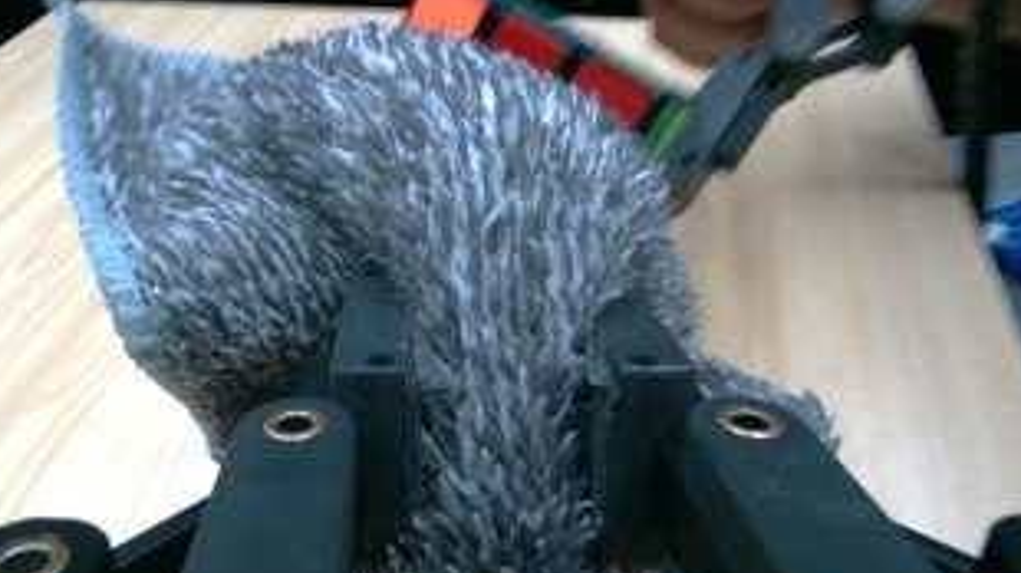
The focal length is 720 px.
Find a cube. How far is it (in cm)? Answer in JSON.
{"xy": [528, 37], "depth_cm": 17.6}
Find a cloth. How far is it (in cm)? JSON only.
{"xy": [446, 268], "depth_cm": 9.3}
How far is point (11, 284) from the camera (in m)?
0.326
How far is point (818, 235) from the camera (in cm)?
31.3
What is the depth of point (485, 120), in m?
0.097
